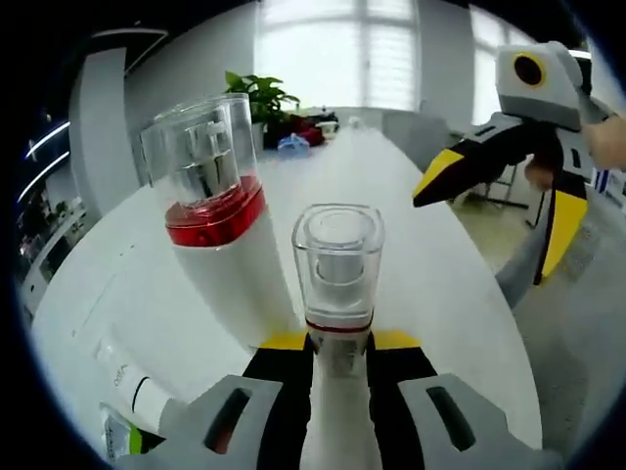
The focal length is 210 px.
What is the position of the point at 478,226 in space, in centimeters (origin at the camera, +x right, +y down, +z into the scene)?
(134.6, -13.3, 156.6)

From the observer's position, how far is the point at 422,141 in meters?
1.23

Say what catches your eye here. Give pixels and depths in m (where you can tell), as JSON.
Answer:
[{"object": "broad red band", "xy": [220, 235]}, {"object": "table", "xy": [440, 284], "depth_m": 0.196}, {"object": "black band", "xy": [136, 391]}]

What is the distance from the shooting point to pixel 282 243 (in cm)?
26.1

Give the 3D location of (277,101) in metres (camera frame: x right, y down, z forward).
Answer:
(-0.224, -0.561, 0.674)

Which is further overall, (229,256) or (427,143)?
(427,143)

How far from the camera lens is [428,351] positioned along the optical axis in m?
0.14

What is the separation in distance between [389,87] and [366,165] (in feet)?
5.69

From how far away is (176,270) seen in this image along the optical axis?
218 millimetres

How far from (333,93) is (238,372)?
7.121ft

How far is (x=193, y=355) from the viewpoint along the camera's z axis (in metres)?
0.13

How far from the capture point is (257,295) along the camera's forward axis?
8.4cm

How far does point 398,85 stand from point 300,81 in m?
0.96

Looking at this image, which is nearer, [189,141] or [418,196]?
[189,141]

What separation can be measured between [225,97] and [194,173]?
2.8cm

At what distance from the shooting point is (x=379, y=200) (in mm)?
355

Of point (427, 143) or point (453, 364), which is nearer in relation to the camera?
point (453, 364)

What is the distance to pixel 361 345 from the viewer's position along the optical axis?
0.09m
